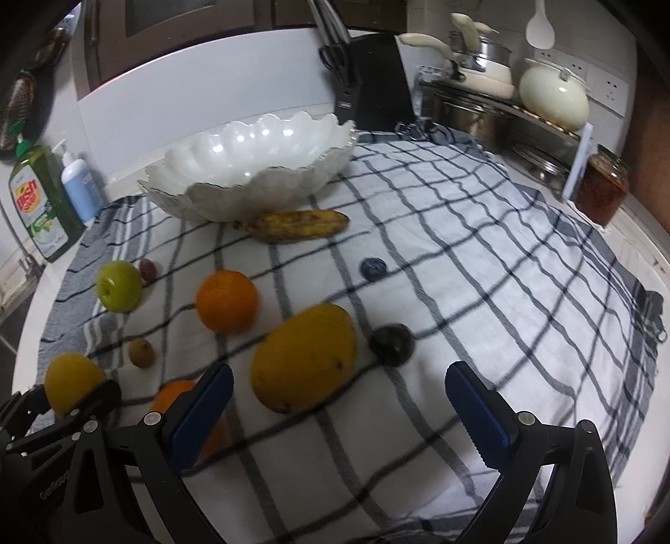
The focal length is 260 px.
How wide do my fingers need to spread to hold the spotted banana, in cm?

Best guess: 2.9 centimetres.

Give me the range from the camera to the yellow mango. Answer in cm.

The yellow mango sits about 12.7 centimetres away.

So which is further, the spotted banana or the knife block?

I think the knife block.

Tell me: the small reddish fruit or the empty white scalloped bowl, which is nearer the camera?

The small reddish fruit is closer.

